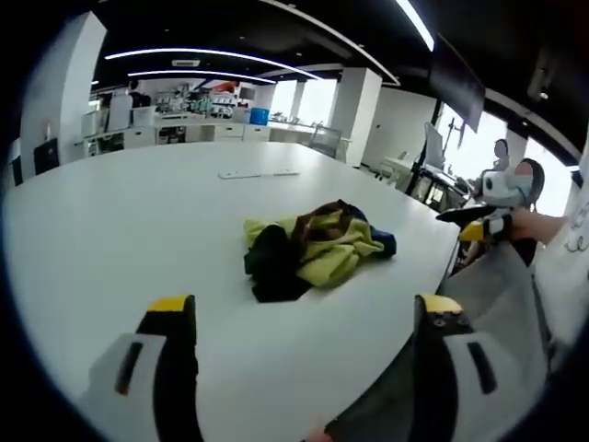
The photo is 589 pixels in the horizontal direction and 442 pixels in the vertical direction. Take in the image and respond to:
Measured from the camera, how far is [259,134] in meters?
2.490

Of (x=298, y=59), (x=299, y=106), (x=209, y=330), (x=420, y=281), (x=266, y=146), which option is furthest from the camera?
(x=299, y=106)

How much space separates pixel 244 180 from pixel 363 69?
15.836 ft

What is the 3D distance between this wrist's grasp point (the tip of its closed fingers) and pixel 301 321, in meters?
0.113

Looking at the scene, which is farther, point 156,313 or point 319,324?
point 319,324

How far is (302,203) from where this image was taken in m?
0.494

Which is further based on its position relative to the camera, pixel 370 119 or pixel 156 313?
pixel 370 119

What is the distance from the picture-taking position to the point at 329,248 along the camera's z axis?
283 mm

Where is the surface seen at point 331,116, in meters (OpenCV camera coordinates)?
(0.762, -2.615, 4.623)

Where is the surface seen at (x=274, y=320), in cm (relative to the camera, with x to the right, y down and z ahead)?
(-3.3, 12.3, 20.1)

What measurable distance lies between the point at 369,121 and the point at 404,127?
0.989 meters

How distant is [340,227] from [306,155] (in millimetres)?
834

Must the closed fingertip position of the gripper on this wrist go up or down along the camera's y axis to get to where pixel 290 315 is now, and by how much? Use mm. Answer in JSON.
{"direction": "down", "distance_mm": 71}

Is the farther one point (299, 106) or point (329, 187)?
point (299, 106)

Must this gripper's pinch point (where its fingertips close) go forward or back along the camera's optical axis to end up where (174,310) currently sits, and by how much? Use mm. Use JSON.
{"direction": "back", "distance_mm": 50}

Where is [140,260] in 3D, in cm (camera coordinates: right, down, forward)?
(-24.6, 6.8, 21.0)

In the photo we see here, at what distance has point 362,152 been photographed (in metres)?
4.828

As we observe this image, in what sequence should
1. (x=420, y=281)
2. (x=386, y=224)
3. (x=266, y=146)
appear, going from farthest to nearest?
1. (x=266, y=146)
2. (x=386, y=224)
3. (x=420, y=281)

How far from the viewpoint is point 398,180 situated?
2.509 metres

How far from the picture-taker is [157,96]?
12.183 ft

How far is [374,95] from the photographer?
402.5 centimetres

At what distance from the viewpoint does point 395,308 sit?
0.244 metres

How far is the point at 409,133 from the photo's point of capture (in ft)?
13.821

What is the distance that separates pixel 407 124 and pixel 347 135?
1755mm

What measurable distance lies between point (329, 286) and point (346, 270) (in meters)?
0.038

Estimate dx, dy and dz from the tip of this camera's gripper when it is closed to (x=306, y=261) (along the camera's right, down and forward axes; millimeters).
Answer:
(7, 16, 154)

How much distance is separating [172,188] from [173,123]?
2271 millimetres
